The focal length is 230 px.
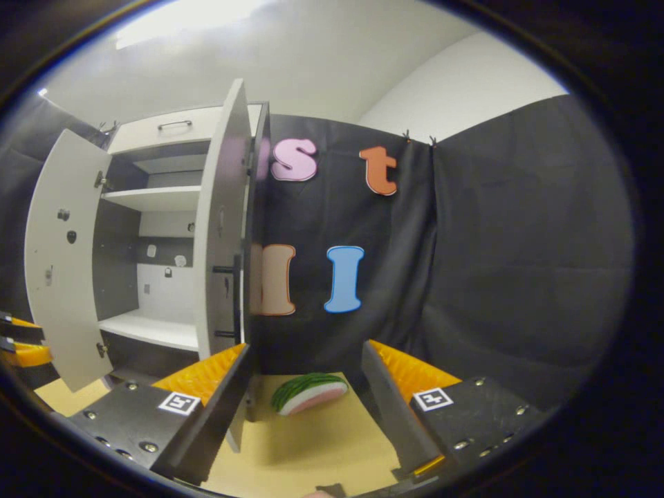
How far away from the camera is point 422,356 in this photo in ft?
3.02

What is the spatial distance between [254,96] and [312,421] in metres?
2.57

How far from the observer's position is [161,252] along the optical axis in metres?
0.66

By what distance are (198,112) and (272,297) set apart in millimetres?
782

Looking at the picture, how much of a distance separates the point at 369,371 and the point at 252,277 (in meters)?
0.43

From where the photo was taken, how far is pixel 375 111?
1687mm

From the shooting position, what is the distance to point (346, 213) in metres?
0.89

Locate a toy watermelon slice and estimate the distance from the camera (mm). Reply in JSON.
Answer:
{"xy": [309, 393], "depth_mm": 571}

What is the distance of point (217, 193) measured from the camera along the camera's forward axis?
0.25 metres

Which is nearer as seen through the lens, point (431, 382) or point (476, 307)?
point (431, 382)

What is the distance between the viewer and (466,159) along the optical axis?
2.670 ft

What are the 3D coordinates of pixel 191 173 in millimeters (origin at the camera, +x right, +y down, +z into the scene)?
(-525, -336, 681)

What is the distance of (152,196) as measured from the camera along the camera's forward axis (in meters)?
0.46

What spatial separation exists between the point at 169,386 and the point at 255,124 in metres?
0.63

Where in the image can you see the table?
(303, 449)

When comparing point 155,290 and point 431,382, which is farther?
point 155,290

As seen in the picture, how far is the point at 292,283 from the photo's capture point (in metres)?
0.83

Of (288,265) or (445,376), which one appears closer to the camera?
(445,376)

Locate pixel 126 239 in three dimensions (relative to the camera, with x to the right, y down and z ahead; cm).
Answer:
(-73.1, -4.6, 53.9)
